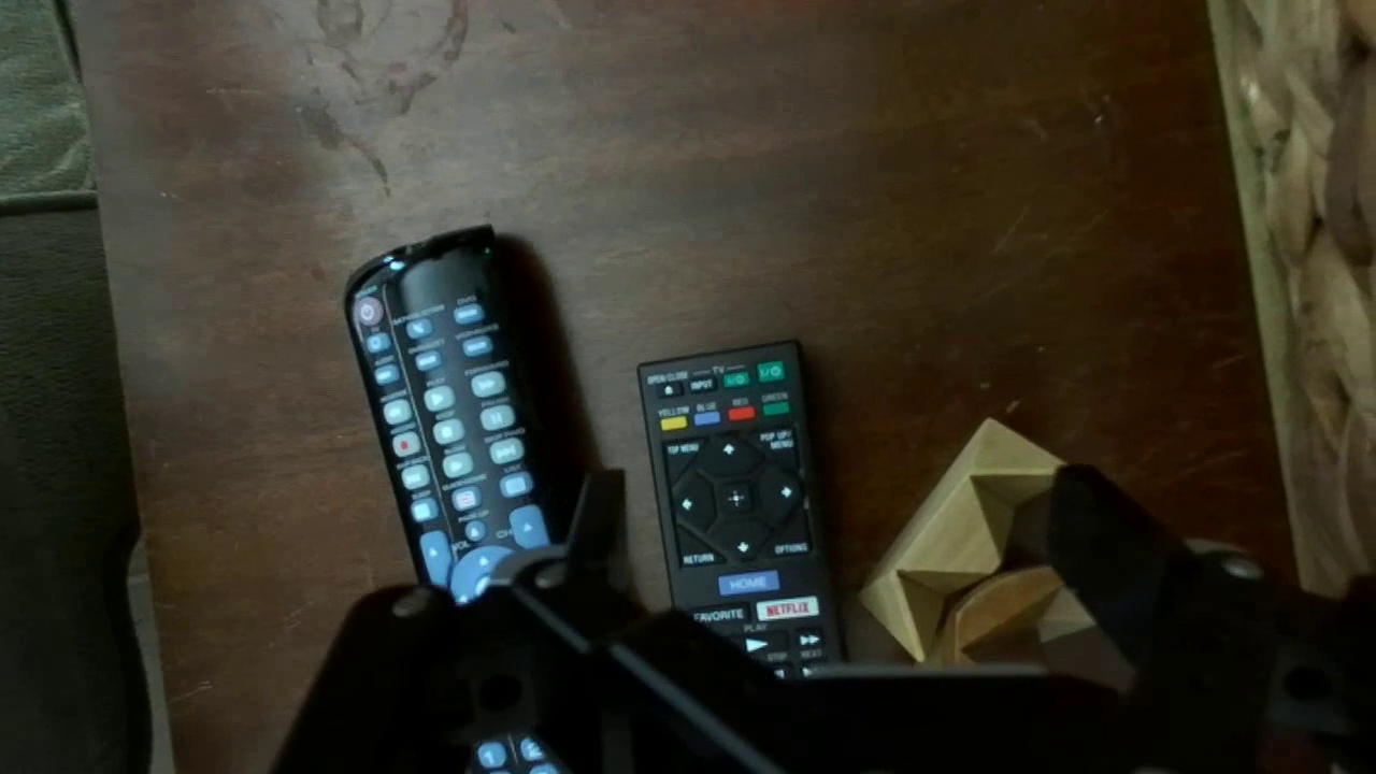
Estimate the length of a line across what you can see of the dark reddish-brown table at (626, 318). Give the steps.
Actual size ≈ 34.2 cm
Edges: (126, 392), (1240, 228)
Apparent size = sqrt((1240 - 126)^2 + (392 - 228)^2) = 1126 px
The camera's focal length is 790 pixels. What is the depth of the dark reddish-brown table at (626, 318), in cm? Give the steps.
Depth = focal length * actual size / apparent size = 790 * 34.2 / 1126 = 24.0 cm
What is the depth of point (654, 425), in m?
0.216
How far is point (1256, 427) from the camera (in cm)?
20.8
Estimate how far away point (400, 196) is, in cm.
24.6
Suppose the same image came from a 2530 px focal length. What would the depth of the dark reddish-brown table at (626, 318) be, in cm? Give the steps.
Depth = focal length * actual size / apparent size = 2530 * 34.2 / 1126 = 76.8 cm
